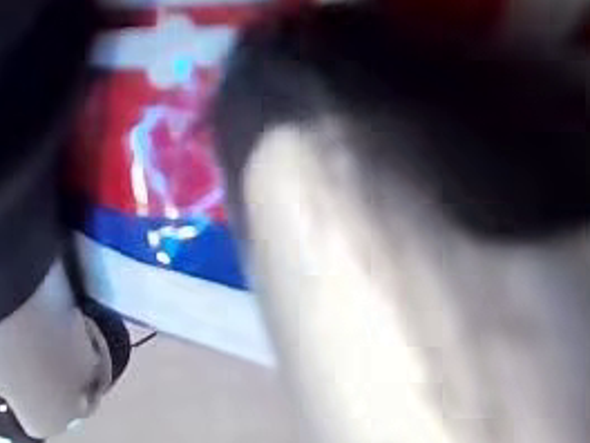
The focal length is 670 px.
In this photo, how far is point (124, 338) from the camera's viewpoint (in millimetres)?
105

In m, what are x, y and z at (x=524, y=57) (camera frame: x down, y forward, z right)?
(-0.012, 0.056, 0.016)

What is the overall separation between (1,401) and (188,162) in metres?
0.04

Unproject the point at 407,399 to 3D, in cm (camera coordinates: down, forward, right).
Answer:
(1.5, 6.0, 0.9)

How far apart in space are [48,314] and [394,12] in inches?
2.10

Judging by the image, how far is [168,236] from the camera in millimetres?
78

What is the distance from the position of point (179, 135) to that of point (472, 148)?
0.03 m

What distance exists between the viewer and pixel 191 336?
0.09m

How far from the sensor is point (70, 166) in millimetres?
77

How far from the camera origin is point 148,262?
80 mm

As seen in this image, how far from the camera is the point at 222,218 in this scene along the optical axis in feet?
0.25

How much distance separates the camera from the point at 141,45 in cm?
7.1

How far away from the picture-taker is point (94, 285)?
3.29 inches

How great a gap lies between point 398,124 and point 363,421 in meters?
0.03

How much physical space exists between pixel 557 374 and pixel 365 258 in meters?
0.01

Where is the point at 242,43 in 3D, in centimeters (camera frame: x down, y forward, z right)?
(-1.7, 6.7, -0.5)

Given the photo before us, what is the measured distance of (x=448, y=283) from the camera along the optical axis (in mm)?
53

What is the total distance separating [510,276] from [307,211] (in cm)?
1.8
